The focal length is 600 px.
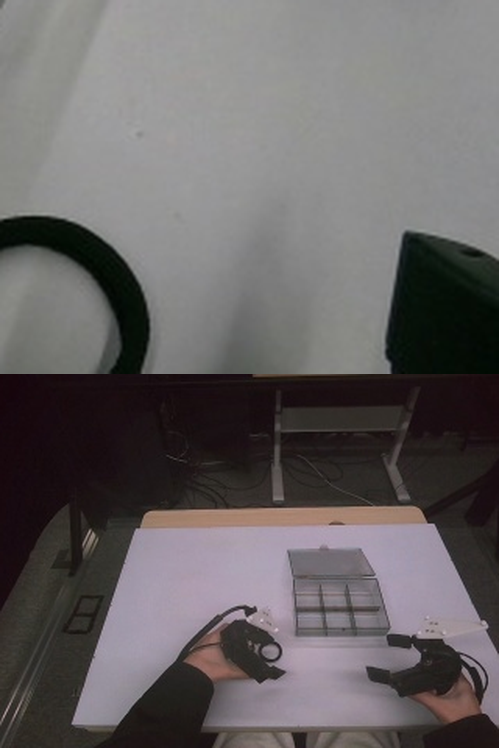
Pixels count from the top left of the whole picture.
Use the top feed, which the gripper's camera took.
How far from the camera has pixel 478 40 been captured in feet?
0.608

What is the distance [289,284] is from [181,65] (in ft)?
0.198

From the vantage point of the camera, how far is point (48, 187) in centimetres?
12.9

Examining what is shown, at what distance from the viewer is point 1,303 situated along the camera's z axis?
0.380ft

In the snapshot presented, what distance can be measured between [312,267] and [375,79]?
0.057 m

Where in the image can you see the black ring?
(48, 336)

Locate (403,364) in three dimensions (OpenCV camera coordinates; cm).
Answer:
(2.3, 2.7, 9.5)

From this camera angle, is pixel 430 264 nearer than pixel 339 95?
Yes

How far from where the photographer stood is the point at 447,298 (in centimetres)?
8.5

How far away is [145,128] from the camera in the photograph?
5.61 inches

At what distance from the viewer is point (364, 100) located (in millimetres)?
165

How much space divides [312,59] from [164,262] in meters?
0.069

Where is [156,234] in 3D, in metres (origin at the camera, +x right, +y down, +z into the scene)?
(-0.021, 0.011, 0.133)

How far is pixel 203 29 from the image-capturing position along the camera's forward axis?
15.9cm

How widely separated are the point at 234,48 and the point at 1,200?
0.072m

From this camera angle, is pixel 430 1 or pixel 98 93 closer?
pixel 98 93

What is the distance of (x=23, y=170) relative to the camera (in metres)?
0.129

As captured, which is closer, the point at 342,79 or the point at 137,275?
the point at 137,275
